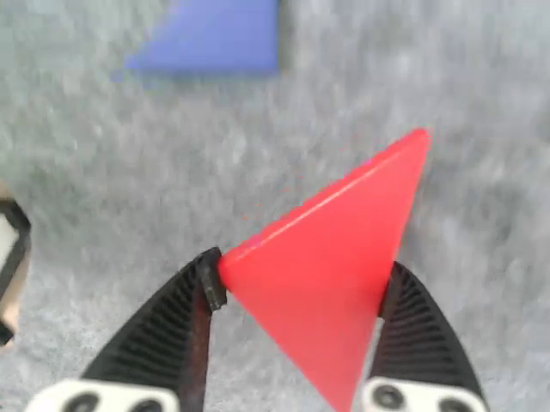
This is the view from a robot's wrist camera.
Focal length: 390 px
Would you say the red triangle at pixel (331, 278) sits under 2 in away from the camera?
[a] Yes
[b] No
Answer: [b] No
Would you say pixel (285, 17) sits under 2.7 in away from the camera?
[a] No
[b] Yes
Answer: [a] No
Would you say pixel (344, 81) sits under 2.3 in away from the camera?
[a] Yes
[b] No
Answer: [b] No
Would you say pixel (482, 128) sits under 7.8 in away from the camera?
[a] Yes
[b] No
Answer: [a] Yes
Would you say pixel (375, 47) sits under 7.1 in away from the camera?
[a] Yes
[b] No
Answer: [a] Yes
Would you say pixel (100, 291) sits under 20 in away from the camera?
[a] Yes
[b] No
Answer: [a] Yes
